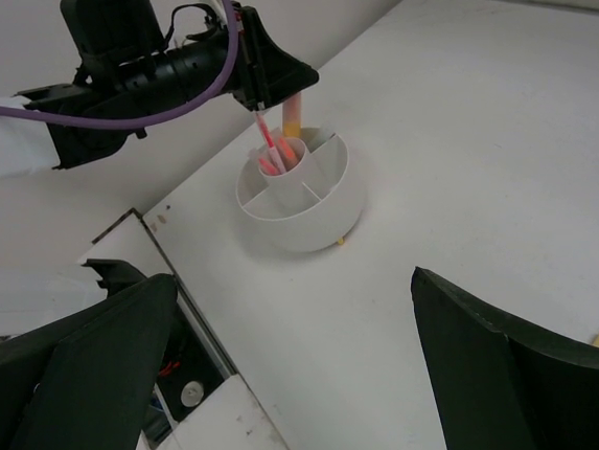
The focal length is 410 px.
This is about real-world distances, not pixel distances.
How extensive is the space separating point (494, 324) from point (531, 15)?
71.9cm

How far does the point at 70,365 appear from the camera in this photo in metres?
0.085

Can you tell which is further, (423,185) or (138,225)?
(138,225)

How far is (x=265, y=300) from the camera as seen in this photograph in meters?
0.520

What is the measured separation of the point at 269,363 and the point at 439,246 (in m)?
0.235

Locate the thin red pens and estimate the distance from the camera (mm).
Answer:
(272, 153), 495 mm

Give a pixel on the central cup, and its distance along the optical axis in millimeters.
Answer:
(293,174), 464 millimeters

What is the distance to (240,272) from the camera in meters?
0.562

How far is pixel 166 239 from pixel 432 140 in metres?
0.430

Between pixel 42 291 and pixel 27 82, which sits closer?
pixel 42 291

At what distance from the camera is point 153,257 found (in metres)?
0.648

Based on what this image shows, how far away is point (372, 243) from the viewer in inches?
19.89

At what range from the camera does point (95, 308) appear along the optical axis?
10.9cm

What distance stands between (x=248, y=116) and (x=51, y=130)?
470 millimetres

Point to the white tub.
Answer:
(326, 211)

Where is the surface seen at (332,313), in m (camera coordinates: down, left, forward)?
(0.101, -0.038, 0.471)

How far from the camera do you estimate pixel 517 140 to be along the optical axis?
0.508 meters

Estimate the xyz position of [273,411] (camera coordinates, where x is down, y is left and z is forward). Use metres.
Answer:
(0.196, 0.027, 0.433)

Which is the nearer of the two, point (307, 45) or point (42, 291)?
point (42, 291)

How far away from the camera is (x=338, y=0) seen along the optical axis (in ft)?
2.506
